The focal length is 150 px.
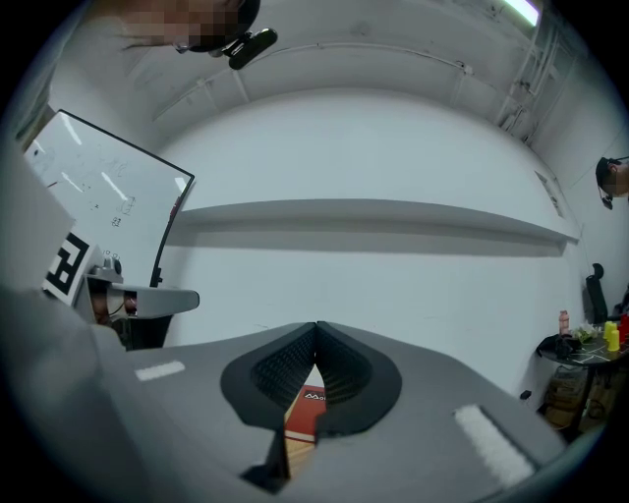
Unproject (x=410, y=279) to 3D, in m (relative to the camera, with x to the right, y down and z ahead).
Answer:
(0.364, 0.121, 0.525)

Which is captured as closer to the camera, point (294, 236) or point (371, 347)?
point (371, 347)

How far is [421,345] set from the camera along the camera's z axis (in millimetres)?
433

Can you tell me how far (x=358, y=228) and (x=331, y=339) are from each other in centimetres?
58.4

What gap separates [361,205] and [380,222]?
0.152 metres

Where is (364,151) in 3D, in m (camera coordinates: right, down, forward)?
(0.210, -0.441, 0.588)

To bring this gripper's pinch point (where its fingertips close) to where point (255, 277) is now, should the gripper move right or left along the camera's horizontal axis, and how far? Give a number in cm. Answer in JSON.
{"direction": "left", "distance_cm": 26.5}

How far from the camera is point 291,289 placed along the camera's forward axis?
575mm

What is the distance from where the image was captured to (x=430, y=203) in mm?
461

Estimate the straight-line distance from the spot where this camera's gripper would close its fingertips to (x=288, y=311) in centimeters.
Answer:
49.1

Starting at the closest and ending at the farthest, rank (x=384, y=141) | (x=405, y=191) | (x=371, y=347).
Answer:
(x=371, y=347) < (x=405, y=191) < (x=384, y=141)

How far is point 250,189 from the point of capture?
0.585 m

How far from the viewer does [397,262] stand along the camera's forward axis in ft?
1.821

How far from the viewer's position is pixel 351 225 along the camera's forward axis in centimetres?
63.4

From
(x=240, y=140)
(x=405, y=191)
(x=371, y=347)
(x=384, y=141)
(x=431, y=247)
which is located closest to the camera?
(x=371, y=347)

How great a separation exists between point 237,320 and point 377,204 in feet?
2.418

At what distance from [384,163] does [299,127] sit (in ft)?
1.865

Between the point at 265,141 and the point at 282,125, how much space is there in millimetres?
202

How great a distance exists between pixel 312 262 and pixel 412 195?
469mm

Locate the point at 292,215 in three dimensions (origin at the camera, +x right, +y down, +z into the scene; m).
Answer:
(-0.112, -0.147, 0.641)

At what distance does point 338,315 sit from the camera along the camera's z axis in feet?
1.699

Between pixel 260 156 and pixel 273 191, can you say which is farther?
pixel 260 156

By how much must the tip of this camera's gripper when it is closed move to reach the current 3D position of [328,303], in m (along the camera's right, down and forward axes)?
(0.048, 0.151, 0.432)

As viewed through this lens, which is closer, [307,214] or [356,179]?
[356,179]

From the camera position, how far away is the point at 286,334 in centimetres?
8.6

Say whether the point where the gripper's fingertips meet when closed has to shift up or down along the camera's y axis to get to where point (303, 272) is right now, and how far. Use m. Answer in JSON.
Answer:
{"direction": "down", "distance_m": 0.043}

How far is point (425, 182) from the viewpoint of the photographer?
49.5 centimetres
